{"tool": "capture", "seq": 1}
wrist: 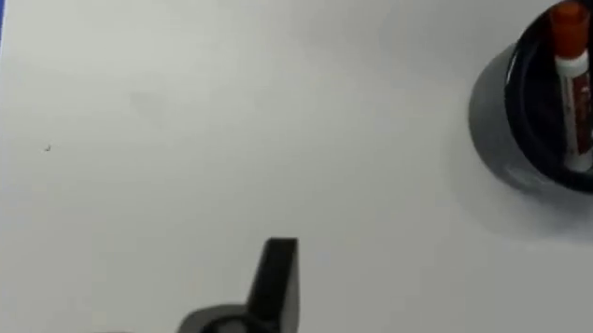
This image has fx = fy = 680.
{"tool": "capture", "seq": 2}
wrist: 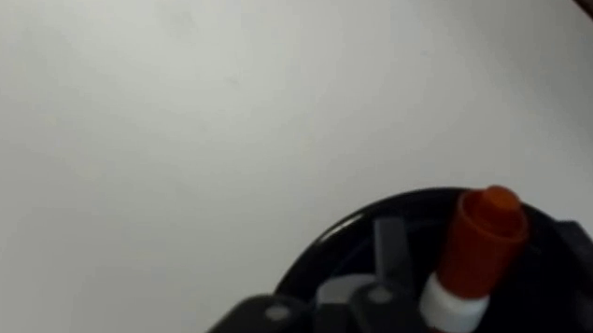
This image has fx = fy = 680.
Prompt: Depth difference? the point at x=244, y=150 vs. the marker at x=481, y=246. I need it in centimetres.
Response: It's 11 centimeters farther away.

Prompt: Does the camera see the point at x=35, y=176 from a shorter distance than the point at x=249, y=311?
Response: Nope.

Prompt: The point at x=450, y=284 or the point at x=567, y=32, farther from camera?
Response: The point at x=567, y=32 is more distant.

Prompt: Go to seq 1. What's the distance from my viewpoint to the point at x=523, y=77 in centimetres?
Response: I'd say 34 centimeters.

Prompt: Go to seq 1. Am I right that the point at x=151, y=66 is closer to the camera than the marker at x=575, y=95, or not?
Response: Nope.

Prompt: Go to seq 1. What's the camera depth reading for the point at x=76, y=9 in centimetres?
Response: Somewhere near 43 centimeters.

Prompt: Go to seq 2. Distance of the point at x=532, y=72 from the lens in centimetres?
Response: 29 centimeters.

